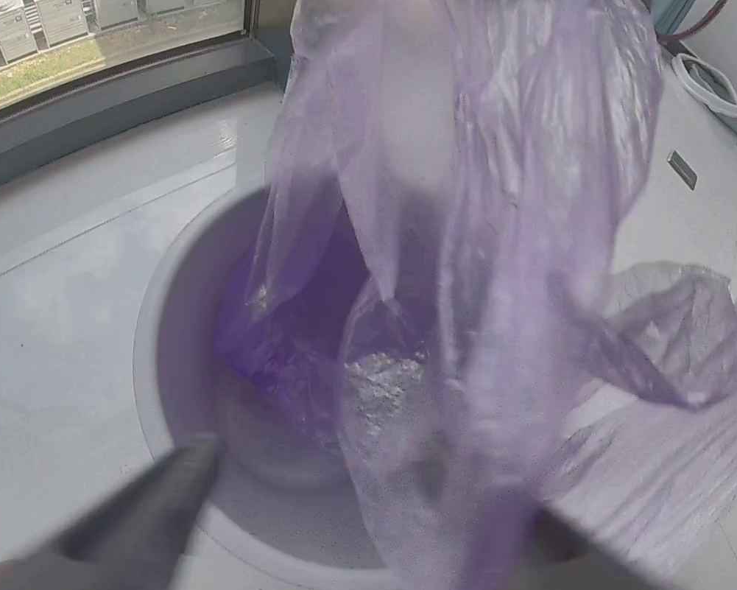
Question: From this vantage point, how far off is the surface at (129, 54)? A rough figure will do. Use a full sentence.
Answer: From the look of it, the surface at (129, 54) is 43 cm from the camera.

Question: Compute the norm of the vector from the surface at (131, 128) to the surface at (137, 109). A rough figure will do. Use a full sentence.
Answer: The Euclidean distance from the surface at (131, 128) to the surface at (137, 109) measures 3 cm.

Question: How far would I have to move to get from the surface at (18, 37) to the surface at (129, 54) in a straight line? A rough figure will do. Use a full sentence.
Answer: From the surface at (18, 37) to the surface at (129, 54) it is 17 cm.

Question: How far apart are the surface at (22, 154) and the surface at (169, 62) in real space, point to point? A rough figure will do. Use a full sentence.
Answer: The surface at (22, 154) and the surface at (169, 62) are 26 cm apart.

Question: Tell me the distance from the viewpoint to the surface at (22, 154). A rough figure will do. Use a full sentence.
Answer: Seen from the camera, the surface at (22, 154) lies at a depth of 35 cm.

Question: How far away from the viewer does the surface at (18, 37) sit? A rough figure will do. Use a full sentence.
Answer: Seen from the camera, the surface at (18, 37) lies at a depth of 29 cm.

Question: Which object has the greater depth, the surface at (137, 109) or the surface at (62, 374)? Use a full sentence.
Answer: Comparing how far the surface at (137, 109) and the surface at (62, 374) are from the camera, the farther is the surface at (137, 109).

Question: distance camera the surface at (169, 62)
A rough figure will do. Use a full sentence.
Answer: The distance between the lens and the surface at (169, 62) is 47 cm.

